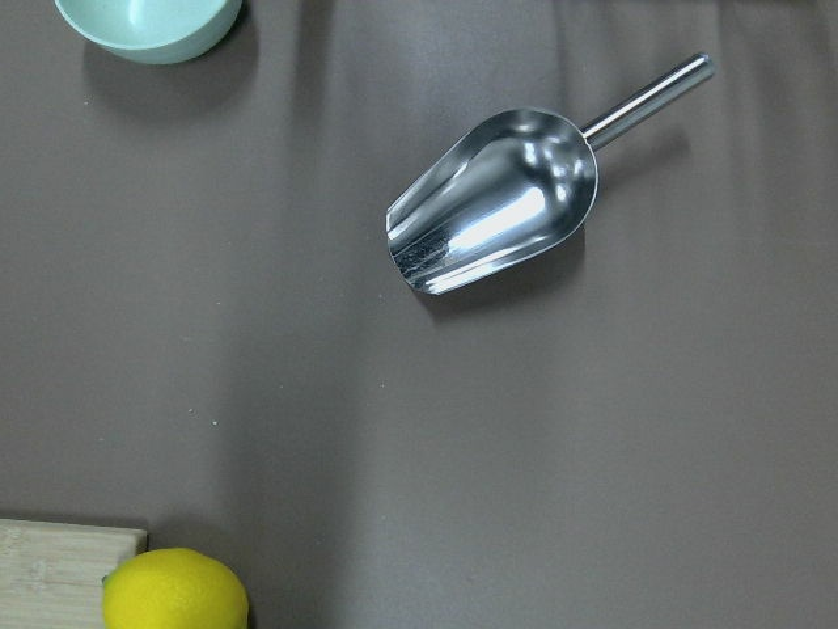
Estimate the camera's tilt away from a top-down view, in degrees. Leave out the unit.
9
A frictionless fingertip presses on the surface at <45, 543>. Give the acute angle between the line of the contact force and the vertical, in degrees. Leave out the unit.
1
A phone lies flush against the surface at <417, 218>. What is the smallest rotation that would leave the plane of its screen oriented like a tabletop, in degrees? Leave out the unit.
15
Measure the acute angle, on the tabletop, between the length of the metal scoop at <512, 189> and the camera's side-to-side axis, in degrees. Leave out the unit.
25
